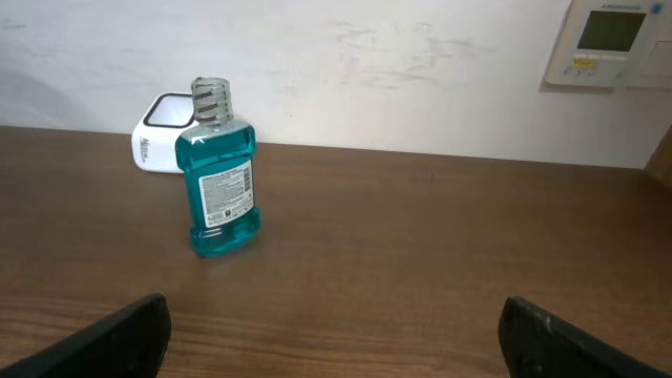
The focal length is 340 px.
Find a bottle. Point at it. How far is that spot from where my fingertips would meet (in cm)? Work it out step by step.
Where the fingertips would meet: at (332, 312), depth ~ 9.5 cm
Bottle: at (215, 146), depth ~ 30.5 cm
Ahead = object depth - fingertip depth = 30.5 - 9.5 = 21.0 cm
Right of the fingertips ~ -10.5 cm
Down from the fingertips ~ -7.2 cm
Distance = sqrt(ahead**2 + right**2 + down**2) = sqrt(21.0**2 + (-10.5)**2 + (-7.2)**2) = 24.6 cm
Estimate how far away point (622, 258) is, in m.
0.396
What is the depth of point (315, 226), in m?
0.416
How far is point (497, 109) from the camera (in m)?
0.601
